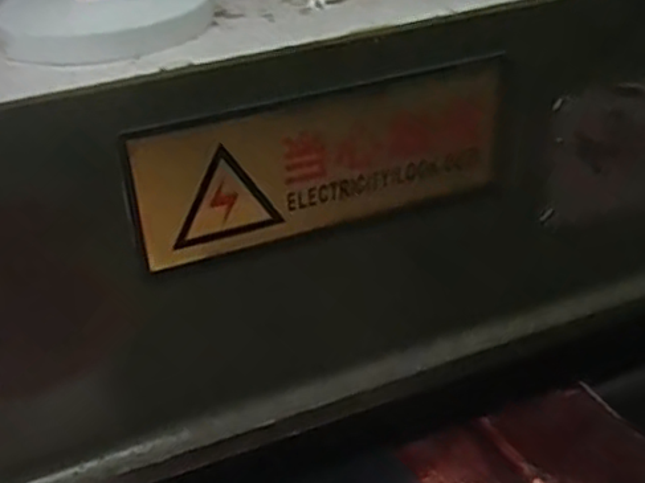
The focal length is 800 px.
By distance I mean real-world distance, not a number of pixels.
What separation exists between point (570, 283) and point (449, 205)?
156mm

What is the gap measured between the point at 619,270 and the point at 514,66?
9.38 inches

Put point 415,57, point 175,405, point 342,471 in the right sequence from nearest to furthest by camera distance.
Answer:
point 415,57 → point 175,405 → point 342,471

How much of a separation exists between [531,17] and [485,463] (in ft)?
1.19

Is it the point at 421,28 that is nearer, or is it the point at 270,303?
the point at 421,28

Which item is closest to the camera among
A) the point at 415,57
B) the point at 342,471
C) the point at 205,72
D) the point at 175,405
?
the point at 205,72

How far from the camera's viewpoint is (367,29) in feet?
1.68

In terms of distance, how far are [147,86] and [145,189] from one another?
0.07 meters

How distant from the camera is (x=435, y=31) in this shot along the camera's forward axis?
0.52 metres

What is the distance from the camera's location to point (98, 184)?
48.1 centimetres

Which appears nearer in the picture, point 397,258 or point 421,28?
point 421,28

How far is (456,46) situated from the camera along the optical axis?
1.742 ft

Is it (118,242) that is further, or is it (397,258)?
(397,258)

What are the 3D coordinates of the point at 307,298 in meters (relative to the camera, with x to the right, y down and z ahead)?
(-0.011, 0.042, 0.584)

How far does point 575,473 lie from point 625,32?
0.35 m

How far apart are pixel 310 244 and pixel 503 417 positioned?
0.879 feet

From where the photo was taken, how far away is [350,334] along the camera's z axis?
0.61 meters

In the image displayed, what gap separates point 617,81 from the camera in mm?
609

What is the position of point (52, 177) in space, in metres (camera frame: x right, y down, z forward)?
(-0.161, -0.038, 0.467)

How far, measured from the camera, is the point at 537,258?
658mm

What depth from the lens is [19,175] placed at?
1.507ft

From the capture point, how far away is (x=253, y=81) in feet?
1.61

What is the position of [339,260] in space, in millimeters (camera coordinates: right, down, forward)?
(12, 13, 579)
